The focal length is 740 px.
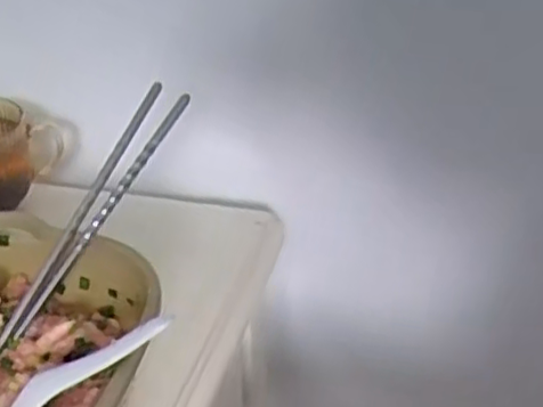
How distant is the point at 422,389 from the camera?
0.715 metres

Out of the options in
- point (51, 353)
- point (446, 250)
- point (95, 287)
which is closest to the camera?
point (51, 353)

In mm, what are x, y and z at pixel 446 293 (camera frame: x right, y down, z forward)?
(151, 78, 645)

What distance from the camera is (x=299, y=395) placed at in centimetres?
73.1

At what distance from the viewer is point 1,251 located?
413mm

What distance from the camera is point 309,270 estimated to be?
0.651m

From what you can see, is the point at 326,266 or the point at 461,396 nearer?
the point at 326,266

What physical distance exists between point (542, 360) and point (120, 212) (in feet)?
1.328

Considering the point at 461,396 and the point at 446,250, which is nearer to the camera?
the point at 446,250

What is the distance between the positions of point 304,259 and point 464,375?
201mm

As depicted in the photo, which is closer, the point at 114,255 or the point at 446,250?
the point at 114,255

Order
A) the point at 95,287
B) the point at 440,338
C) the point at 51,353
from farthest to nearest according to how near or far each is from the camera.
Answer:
the point at 440,338, the point at 95,287, the point at 51,353

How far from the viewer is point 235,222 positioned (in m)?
0.580

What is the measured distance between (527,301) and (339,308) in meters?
0.161

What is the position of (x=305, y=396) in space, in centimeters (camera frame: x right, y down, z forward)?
(3.3, 19.1, 73.1)

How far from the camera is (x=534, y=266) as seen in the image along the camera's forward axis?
0.615 meters

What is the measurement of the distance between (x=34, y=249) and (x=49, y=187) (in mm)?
228

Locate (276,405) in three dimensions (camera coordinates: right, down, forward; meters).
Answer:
(0.005, 0.203, 0.738)

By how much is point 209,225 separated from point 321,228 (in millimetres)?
98

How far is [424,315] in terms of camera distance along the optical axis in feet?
2.174

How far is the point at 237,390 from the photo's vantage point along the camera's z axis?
595 mm

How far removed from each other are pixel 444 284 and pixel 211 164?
0.223m

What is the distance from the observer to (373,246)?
0.617 m
